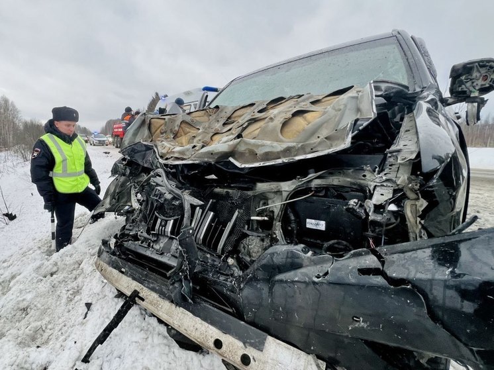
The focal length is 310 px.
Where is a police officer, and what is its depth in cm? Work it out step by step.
Location: (64, 173)
Edges: (57, 106), (69, 243)
Span in pixels = √((69 - 57)² + (243 - 106)²) = 138 px
Actual span ≈ 160.4 cm
Depth = focal length × actual span / span in pixels = 310 × 160.4 / 138 = 360.3 cm
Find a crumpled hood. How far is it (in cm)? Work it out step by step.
Location: (263, 130)
Edges: (155, 143), (374, 114)
Span in pixels = √((374 - 155)² + (143 - 114)²) = 221 px
Actual span ≈ 144.8 cm
Depth = focal length × actual span / span in pixels = 310 × 144.8 / 221 = 203.1 cm
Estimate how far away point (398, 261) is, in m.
1.451
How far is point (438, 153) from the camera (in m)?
1.578
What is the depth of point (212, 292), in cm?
191.9
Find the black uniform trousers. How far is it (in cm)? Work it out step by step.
Location: (69, 212)
Edges: (56, 250), (87, 186)
Span in pixels = √((87 - 56)² + (250 - 186)²) = 71 px
Actual span ≈ 83.4 cm
Depth = focal length × actual span / span in pixels = 310 × 83.4 / 71 = 364.1 cm
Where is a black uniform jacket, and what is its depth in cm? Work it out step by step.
Location: (49, 163)
Edges: (50, 201), (52, 120)
Span in pixels = √((52 - 50)² + (201 - 120)²) = 81 px
Actual span ≈ 91.9 cm
Depth = focal length × actual span / span in pixels = 310 × 91.9 / 81 = 351.7 cm
